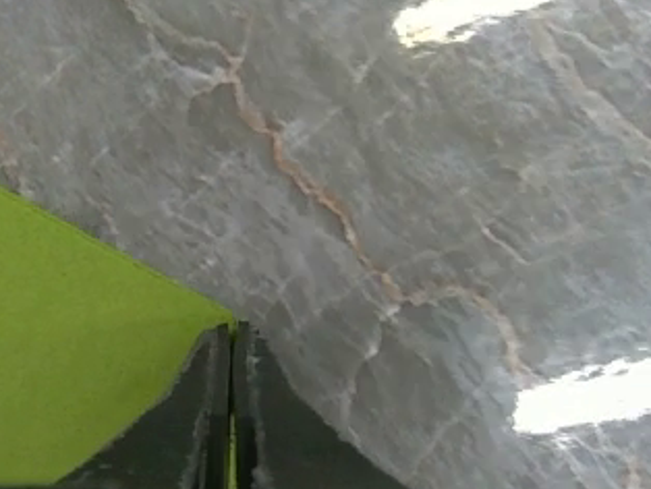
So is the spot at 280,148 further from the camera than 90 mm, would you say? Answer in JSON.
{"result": true}
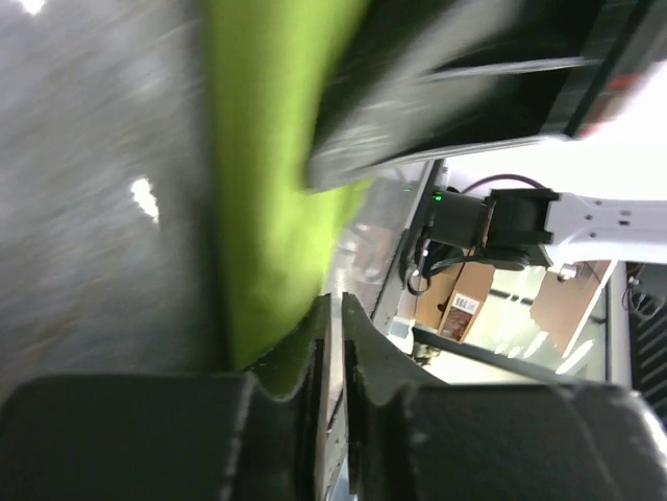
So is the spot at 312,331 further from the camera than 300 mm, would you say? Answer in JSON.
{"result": false}
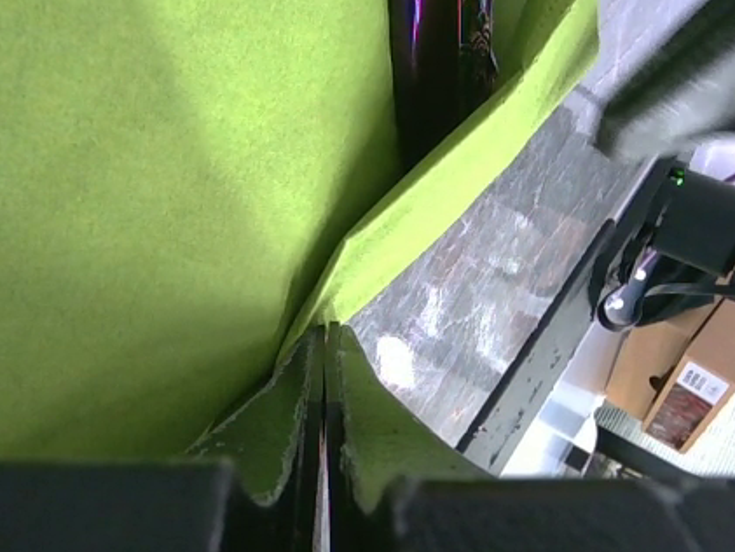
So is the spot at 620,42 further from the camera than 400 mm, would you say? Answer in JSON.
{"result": false}
